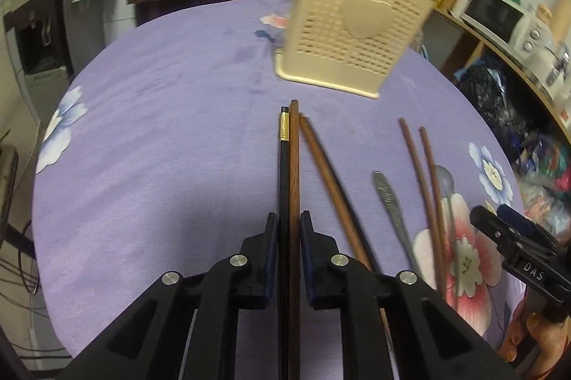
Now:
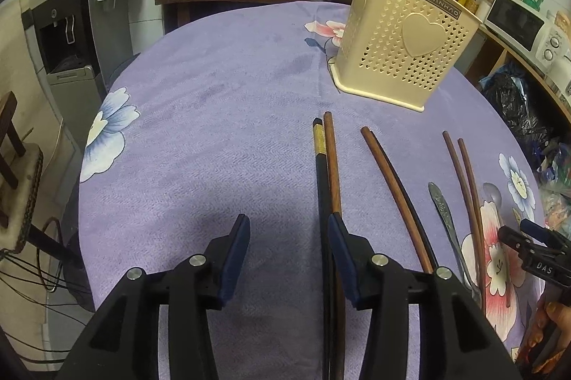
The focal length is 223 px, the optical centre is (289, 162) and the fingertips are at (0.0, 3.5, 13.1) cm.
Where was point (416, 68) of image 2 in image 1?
[363, 51]
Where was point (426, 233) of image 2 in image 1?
[366, 226]
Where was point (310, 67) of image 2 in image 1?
[253, 57]
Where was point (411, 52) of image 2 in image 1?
[355, 33]
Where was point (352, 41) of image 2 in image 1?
[291, 26]
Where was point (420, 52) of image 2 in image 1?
[365, 33]
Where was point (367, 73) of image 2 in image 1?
[308, 59]
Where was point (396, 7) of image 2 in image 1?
out of view
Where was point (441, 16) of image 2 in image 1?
out of view
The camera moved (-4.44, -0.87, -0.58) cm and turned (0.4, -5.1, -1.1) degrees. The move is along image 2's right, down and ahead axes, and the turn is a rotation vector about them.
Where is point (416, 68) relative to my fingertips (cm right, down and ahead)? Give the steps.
Match in image 1: (363, 51)
Lens distortion: too large to triangulate
Depth by eye ≈ 20.6 cm
Right of the camera ≈ 14.4 cm
Down from the camera ≈ -10.6 cm
Offset = (right, down, depth) - fingertips = (14.4, -10.6, 20.6) - (0.0, 3.5, 13.1) = (14.4, -14.1, 7.5) cm
Between the fingers? no
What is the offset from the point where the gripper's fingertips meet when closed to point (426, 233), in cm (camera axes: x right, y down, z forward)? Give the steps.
Match in image 1: (366, 226)
Lens distortion: too large to triangulate
Depth by eye ≈ 14.9 cm
Right of the camera ≈ 11.1 cm
Down from the camera ≈ 5.8 cm
Offset = (right, down, depth) - fingertips = (11.1, 5.8, 14.9) - (0.0, 3.5, 13.1) = (11.1, 2.3, 1.8) cm
Between the fingers? no
